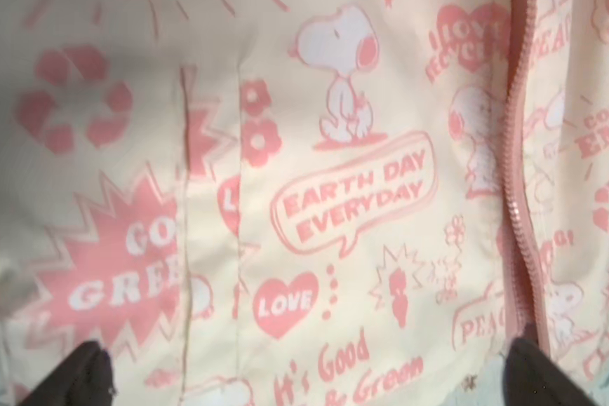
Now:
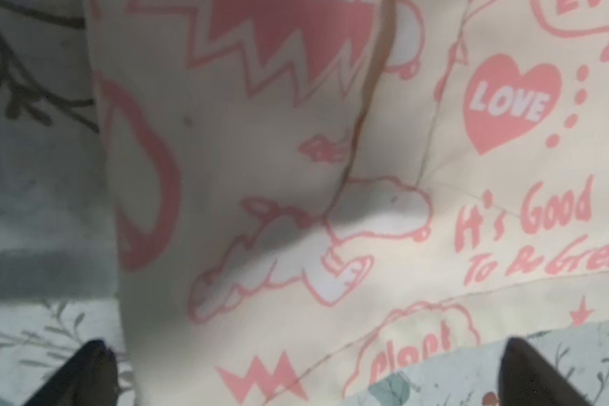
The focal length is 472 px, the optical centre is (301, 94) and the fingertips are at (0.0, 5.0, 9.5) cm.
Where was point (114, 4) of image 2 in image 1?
[17, 347]
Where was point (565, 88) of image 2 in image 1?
[321, 282]
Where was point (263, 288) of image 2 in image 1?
out of view
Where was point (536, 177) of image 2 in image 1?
[322, 341]
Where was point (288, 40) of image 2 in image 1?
[122, 328]
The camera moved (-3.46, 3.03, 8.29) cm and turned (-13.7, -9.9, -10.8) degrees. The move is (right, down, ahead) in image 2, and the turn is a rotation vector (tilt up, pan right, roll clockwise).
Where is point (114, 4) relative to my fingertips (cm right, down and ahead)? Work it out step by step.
Match in image 1: (17, 347)
Lens distortion: small, but non-square pixels can throw off triangulation
Estimated depth ≈ 7.9 cm
Right of the camera = (x − centre x) × depth ÷ focal length = (114 − 301) × 7.9 ÷ 472 = -3.1 cm
Down from the camera = (y − centre y) × depth ÷ focal length = (4 − 94) × 7.9 ÷ 472 = -1.5 cm
From the fingertips = (right, down, depth) − fingertips = (-3.1, -1.5, 7.9) − (0.0, 5.0, 9.5) = (-3.1, -6.5, -1.6) cm
Between the fingers? no
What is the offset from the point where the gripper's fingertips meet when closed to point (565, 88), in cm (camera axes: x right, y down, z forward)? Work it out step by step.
Match in image 1: (321, 282)
Lens distortion: small
Without the rotation = (321, 282) rotated by (13.7, 9.9, 10.8) degrees = (376, 171)
Parallax in x = 376 − 565 = -189 px
Pixels from centre = 376 − 301 = 75 px
Depth = (focal length × move right − pixels from centre × move ahead) ÷ parallax = (472 × (-3.46) − 75 × 8.29) ÷ (-189) = (-1633.12 − 621.75) ÷ (-189) = -2254.87 ÷ (-189) = 11.9 cm
Right of the camera = (x − centre x) × depth ÷ focal length = (565 − 301) × 11.9 ÷ 472 = 6.7 cm
Down from the camera = (y − centre y) × depth ÷ focal length = (88 − 94) × 11.9 ÷ 472 = -0.2 cm
From the fingertips = (right, down, depth) − fingertips = (6.7, -0.2, 11.9) − (0.0, 5.0, 9.5) = (6.7, -5.2, 2.4) cm
Between the fingers? no
